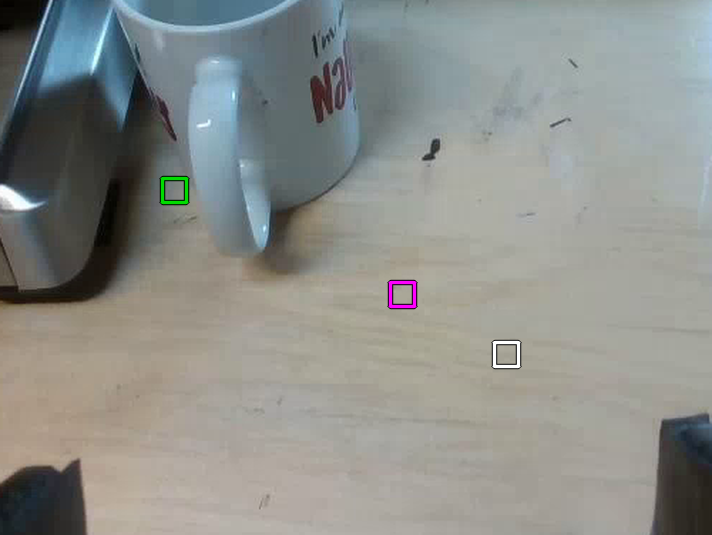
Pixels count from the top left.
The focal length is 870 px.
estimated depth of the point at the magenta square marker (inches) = 13
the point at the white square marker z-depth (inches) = 12
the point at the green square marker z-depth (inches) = 15
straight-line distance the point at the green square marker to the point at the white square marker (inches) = 6
